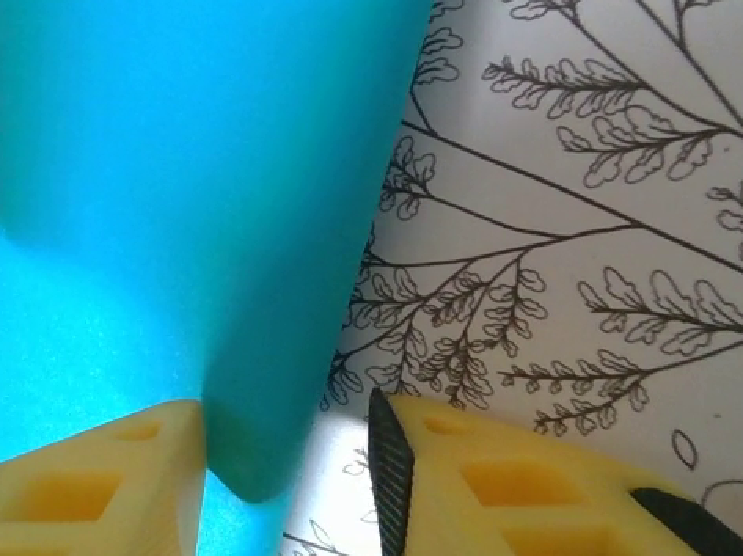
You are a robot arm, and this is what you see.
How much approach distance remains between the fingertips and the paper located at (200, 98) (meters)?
0.012

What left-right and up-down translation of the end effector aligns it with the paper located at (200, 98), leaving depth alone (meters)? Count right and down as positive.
[-0.013, -0.048]

